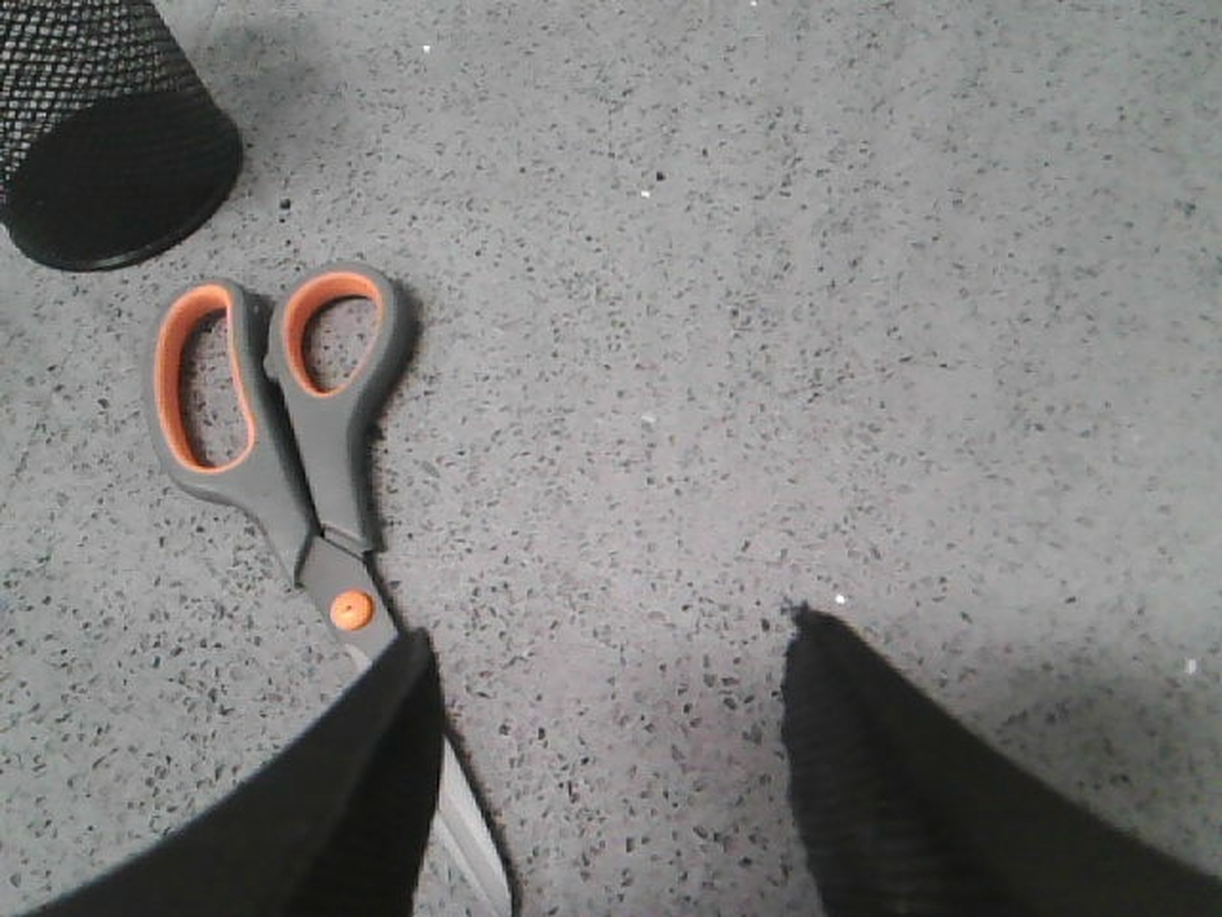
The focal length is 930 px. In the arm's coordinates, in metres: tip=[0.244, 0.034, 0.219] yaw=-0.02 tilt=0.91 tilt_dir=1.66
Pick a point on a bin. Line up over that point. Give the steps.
Bin: pixel (105, 134)
Where the gripper would land: (695, 826)
Gap right in the picture ≈ -0.161 m
Gap up in the picture ≈ 0.200 m
Picture right, in the arm's axes = (cos(yaw), sin(yaw)) = (cos(-0.02), sin(-0.02)) = (1.000, -0.020)
Picture up, in the arm's axes = (-sin(yaw), cos(yaw)) = (0.020, 1.000)
Move = gap right × picture right + gap up × picture up = -0.161 × (1.000, -0.020) + 0.200 × (0.020, 1.000) = (-0.157, 0.203) m
New position = tip + move = (0.244, 0.034) + (-0.157, 0.203) = (0.087, 0.237) m
Distance to move = √((-0.157)² + 0.203²) = 0.257 m
Lined up to begin with (within 0.02 m)? 0.257 ≥ 0.02, so no
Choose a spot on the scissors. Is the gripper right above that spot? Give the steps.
Scissors: pixel (289, 430)
Where the gripper would land: (695, 826)
Gap right in the picture ≈ -0.105 m
Gap up in the picture ≈ 0.108 m
Picture right, in the arm's axes = (cos(yaw), sin(yaw)) = (cos(-0.02), sin(-0.02)) = (1.000, -0.020)
Picture up, in the arm's axes = (-sin(yaw), cos(yaw)) = (0.020, 1.000)
Move = gap right × picture right + gap up × picture up = -0.105 × (1.000, -0.020) + 0.108 × (0.020, 1.000) = (-0.103, 0.110) m
New position = tip + move = (0.244, 0.034) + (-0.103, 0.110) = (0.141, 0.144) m
Distance to move = √((-0.103)² + 0.110²) = 0.151 m
Lined up (within 0.02 m)? 0.151 ≥ 0.02, so no
